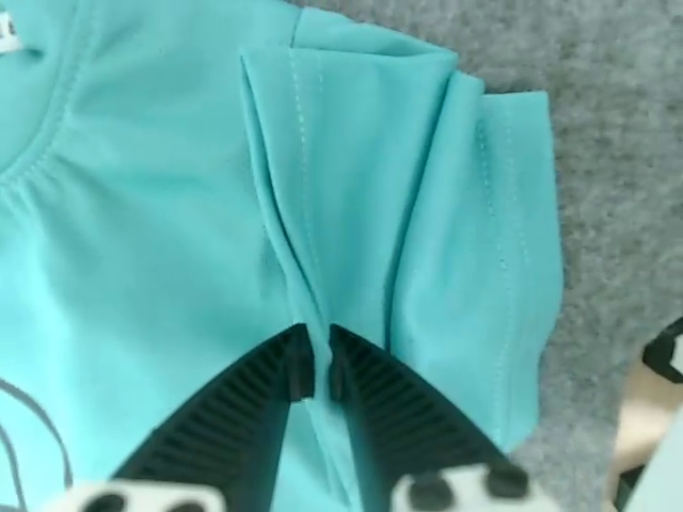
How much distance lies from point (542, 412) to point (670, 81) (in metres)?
0.10

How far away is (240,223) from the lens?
5.24 inches

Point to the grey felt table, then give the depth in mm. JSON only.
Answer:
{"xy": [629, 160], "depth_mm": 130}

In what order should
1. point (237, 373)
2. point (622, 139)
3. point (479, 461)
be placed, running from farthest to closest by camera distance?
point (622, 139) > point (237, 373) > point (479, 461)

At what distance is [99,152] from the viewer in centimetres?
13.1

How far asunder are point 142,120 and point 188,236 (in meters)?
0.03

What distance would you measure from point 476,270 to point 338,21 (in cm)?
7.3

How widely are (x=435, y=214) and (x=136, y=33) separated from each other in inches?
3.54

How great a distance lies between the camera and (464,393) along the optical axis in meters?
0.13

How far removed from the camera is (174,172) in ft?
0.43

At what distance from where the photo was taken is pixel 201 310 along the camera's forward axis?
139mm

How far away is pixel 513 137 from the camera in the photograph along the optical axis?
0.404 ft

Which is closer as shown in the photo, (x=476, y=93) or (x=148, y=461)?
(x=148, y=461)

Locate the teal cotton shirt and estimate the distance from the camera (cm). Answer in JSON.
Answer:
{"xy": [159, 214], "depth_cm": 13.5}

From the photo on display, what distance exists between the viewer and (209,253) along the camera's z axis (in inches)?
5.36

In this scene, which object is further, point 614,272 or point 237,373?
point 614,272

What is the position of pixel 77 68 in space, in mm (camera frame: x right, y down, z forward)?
(-68, -49, 126)

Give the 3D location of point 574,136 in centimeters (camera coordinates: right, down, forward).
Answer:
(6.3, -3.2, 12.9)

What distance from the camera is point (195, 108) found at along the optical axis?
0.420 ft
